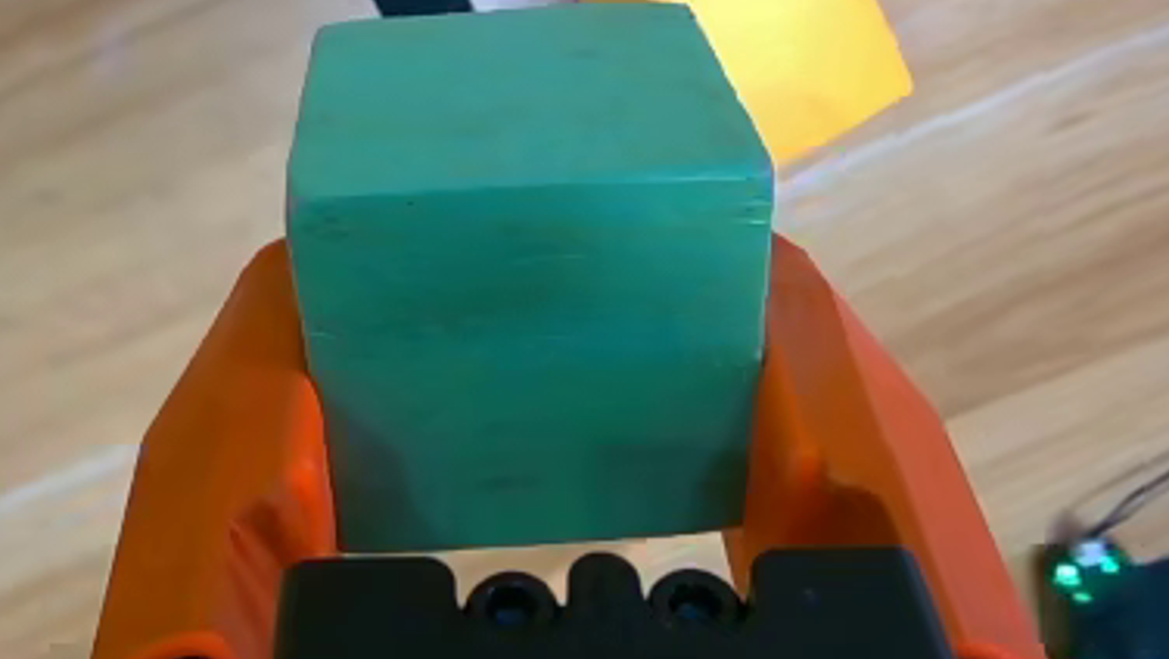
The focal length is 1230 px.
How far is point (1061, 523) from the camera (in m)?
0.363
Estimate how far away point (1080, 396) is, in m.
0.343
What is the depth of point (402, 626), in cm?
7.4
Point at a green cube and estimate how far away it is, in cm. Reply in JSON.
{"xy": [526, 265], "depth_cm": 10.2}
